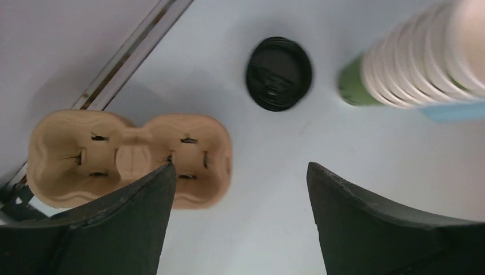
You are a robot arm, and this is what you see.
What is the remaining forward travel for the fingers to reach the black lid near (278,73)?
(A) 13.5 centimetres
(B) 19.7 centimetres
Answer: (B)
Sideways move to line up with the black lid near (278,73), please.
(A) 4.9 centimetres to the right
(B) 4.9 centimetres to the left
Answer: (A)
